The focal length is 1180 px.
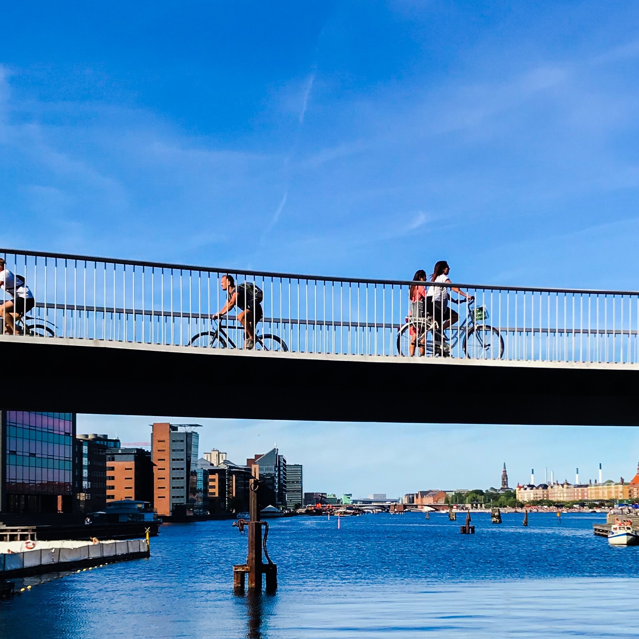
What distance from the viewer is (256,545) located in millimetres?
52421

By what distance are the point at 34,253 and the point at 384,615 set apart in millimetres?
24616

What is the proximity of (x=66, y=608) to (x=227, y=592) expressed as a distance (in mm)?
11200

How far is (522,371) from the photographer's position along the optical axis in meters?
25.1

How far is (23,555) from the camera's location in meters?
64.3

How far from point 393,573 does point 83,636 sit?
41.3 meters

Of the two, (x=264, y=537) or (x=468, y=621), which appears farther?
(x=264, y=537)

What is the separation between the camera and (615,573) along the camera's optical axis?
69.3 m

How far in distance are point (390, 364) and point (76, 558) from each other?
5846 centimetres

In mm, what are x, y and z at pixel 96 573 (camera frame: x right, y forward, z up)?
(-14030, 75294, -16096)

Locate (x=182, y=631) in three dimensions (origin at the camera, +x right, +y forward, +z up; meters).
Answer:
(-4.36, 37.65, -9.96)

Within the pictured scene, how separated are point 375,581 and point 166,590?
12.7 meters

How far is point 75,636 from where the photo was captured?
120 feet

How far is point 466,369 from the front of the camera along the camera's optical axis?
976 inches

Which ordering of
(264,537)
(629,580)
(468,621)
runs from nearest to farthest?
(468,621), (264,537), (629,580)

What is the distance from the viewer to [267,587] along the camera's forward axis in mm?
52684

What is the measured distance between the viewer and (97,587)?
61284 mm

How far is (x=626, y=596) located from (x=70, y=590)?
26770 millimetres

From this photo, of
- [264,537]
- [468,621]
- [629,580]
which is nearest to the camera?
[468,621]

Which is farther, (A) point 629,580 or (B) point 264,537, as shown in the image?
(A) point 629,580

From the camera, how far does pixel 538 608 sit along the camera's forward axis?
146ft

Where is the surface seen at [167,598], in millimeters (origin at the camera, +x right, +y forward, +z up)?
(-6894, 53920, -12716)
